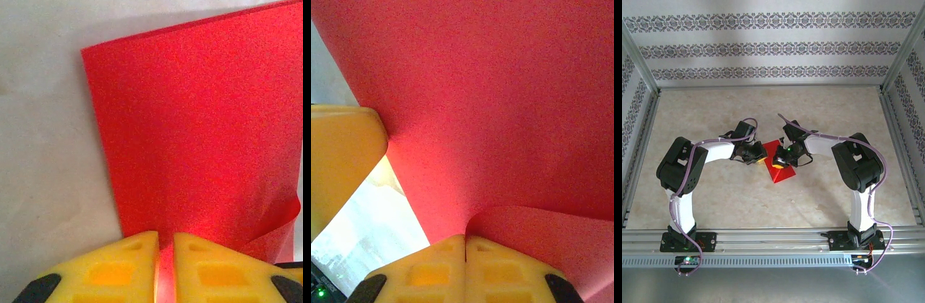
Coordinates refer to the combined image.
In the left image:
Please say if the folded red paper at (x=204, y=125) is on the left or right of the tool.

right

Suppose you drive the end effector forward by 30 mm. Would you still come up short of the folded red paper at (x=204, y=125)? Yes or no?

No

